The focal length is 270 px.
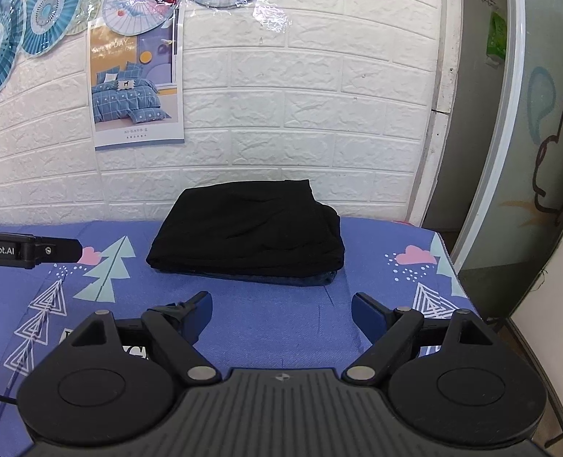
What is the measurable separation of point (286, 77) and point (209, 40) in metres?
0.153

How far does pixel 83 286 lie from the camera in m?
0.358

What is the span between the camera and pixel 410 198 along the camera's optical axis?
569 millimetres

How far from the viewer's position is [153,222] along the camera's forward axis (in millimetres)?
504

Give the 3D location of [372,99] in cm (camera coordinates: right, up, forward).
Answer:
(16.8, 24.0, 44.4)

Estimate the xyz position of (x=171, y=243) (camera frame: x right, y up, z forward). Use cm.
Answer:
(-16.5, -2.2, 38.2)

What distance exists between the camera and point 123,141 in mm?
455

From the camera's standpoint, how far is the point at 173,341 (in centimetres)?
6.9

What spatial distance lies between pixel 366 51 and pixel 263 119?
0.754 ft

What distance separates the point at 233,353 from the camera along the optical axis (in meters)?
0.299

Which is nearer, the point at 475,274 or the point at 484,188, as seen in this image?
the point at 484,188

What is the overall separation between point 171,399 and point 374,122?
52.9cm

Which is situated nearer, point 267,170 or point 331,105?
point 331,105

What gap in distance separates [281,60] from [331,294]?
39.0 cm

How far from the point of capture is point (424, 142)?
49.4 centimetres

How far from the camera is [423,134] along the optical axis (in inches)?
19.03

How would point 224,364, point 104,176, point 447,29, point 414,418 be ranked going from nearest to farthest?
point 414,418
point 224,364
point 447,29
point 104,176

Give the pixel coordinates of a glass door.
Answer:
(529, 155)
